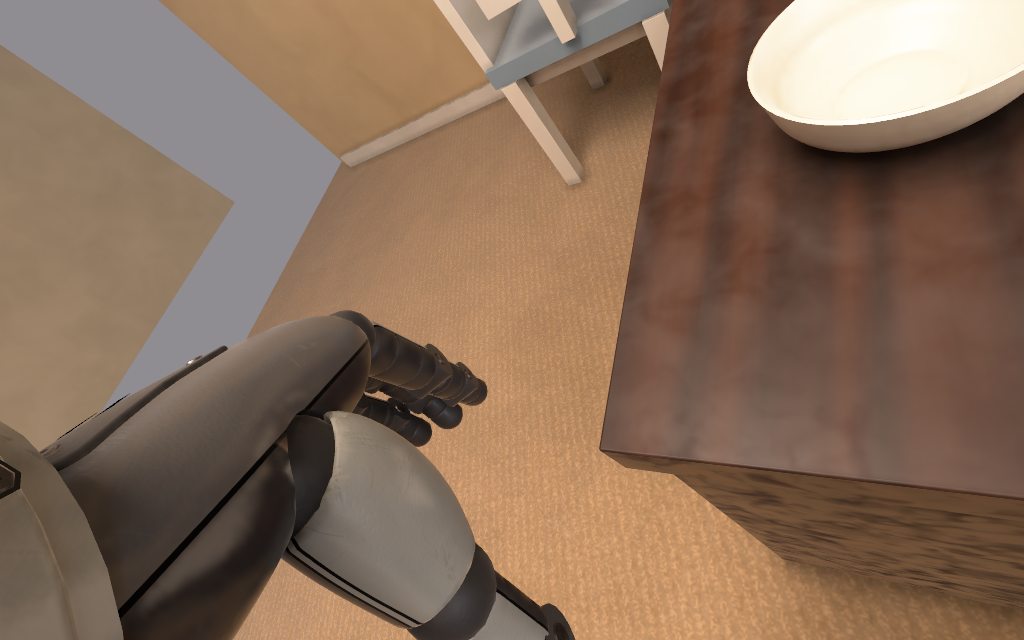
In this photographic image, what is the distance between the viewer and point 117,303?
3820 millimetres

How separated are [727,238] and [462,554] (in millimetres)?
305

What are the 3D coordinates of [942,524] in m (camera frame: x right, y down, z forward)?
(0.309, 0.147, 0.331)

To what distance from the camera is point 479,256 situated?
178.5cm

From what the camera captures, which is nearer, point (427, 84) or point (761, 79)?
point (761, 79)

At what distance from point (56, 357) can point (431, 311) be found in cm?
360.8

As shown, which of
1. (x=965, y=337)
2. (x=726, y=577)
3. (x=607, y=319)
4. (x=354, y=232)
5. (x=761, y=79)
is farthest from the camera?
(x=354, y=232)

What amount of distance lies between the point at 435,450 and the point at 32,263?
13.095 ft

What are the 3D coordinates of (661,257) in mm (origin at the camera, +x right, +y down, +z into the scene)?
(112, -47, 347)

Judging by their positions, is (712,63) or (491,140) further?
(491,140)

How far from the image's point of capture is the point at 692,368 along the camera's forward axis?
0.291 meters

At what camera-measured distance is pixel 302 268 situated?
2749 millimetres

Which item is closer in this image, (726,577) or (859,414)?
(859,414)

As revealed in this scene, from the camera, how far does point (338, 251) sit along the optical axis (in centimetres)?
257.0

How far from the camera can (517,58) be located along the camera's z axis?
1.294m

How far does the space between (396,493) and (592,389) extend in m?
1.168

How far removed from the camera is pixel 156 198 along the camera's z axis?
4.082 m

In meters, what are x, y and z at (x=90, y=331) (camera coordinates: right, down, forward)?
(-3.357, 0.092, 3.675)

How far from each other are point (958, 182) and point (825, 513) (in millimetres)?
280

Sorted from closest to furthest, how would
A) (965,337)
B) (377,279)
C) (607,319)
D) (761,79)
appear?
1. (965,337)
2. (761,79)
3. (607,319)
4. (377,279)

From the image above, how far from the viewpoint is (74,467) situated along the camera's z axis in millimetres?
51

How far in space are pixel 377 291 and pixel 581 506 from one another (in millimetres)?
1407

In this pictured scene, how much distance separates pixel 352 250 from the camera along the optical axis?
8.109 feet
